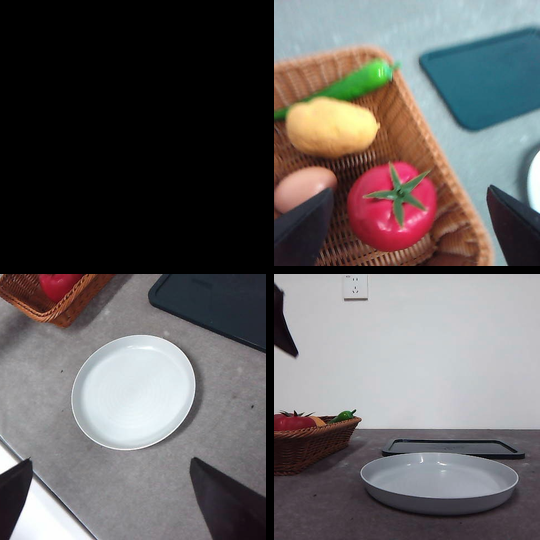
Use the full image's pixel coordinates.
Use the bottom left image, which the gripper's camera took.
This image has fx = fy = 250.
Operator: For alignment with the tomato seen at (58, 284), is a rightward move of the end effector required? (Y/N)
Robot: N
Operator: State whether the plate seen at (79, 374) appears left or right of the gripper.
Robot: Left
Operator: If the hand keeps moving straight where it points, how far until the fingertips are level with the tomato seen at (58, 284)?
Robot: 38.9 cm
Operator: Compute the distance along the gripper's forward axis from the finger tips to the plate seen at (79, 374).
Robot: 29.3 cm
